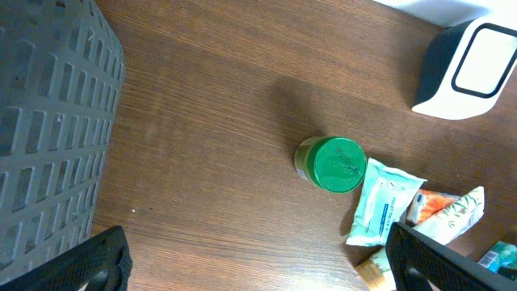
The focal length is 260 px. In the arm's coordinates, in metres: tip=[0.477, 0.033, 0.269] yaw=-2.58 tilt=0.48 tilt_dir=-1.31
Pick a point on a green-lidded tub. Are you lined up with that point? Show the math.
Green-lidded tub: pixel (329, 157)
Going straight down, the gripper lands at: (228, 169)
Offset right in the picture ~ 0.110 m
Offset up in the picture ~ 0.022 m
Picture right, in the arm's axes = (cos(yaw), sin(yaw)) = (cos(-2.58), sin(-2.58)) = (-0.846, -0.533)
Picture up, in the arm's axes = (-sin(yaw), cos(yaw)) = (0.533, -0.846)
Move = offset right * picture right + offset up * picture up = 0.110 * (-0.846, -0.533) + 0.022 * (0.533, -0.846) = (-0.081, -0.077) m
Goal = tip + move = (0.477, 0.033) + (-0.081, -0.077) = (0.396, -0.044) m
Distance to move = sqrt((-0.081)**2 + (-0.077)**2) = 0.112 m
Lined up (within 0.02 m)? 0.112 >= 0.02, so no
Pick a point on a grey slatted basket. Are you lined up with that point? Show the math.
Grey slatted basket: pixel (61, 55)
Going straight down, the gripper lands at: (228, 169)
Offset right in the picture ~ -0.122 m
Offset up in the picture ~ 0.094 m
Picture right, in the arm's axes = (cos(yaw), sin(yaw)) = (cos(-2.58), sin(-2.58)) = (-0.846, -0.533)
Picture up, in the arm's axes = (-sin(yaw), cos(yaw)) = (0.533, -0.846)
Move = offset right * picture right + offset up * picture up = -0.122 * (-0.846, -0.533) + 0.094 * (0.533, -0.846) = (0.153, -0.014) m
Goal = tip + move = (0.477, 0.033) + (0.153, -0.014) = (0.630, 0.019) m
Distance to move = sqrt(0.153**2 + (-0.014)**2) = 0.154 m
Lined up (within 0.02 m)? 0.154 >= 0.02, so no
